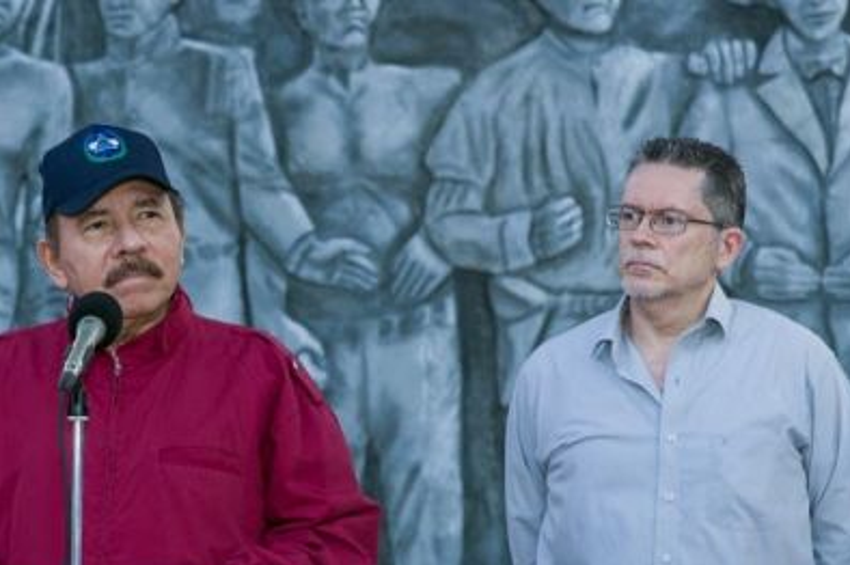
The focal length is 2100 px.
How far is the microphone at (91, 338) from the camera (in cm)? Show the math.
Edge pixels: (88, 292), (76, 387)
Physical size across the line of sight ≈ 15.0 cm
Size in pixels = √((88 - 76)² + (387 - 292)²) = 96 px
Depth = focal length · physical size / size in pixels = 2100 · 15.0 / 96 = 328.1 cm
